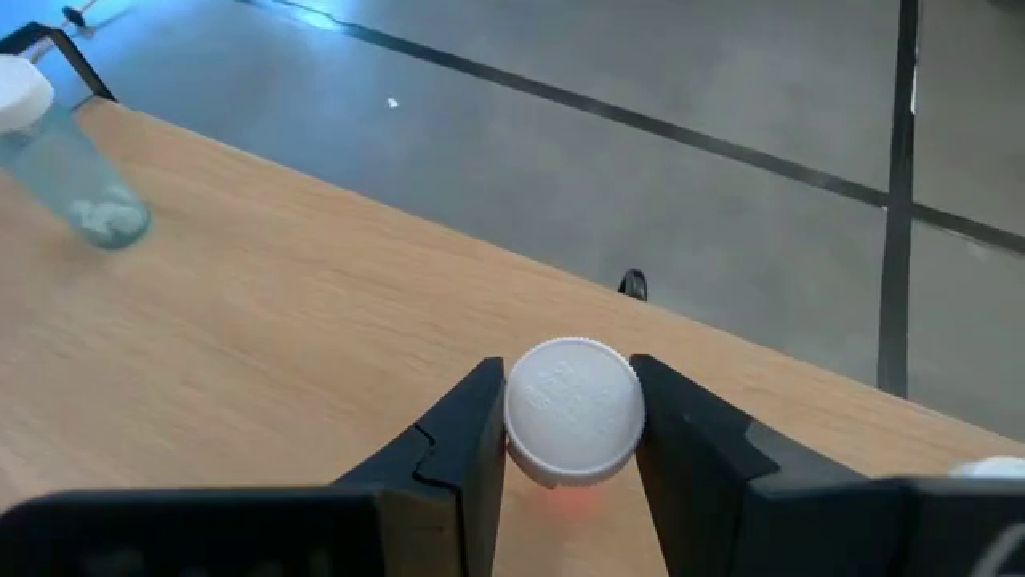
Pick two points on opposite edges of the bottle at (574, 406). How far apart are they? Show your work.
Actual size ≈ 2.6 cm
Endpoints: (574, 337), (574, 486)
Size in pixels = 486 − 337 = 149 px
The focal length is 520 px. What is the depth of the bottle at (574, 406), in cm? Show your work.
Depth = focal length × actual size / size in pixels = 520 × 2.6 / 149 = 9.1 cm
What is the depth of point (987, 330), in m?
1.363
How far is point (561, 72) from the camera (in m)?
1.771
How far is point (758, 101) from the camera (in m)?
1.783
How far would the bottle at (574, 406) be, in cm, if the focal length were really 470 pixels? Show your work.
Depth = focal length × actual size / size in pixels = 470 × 2.6 / 149 = 8.2 cm
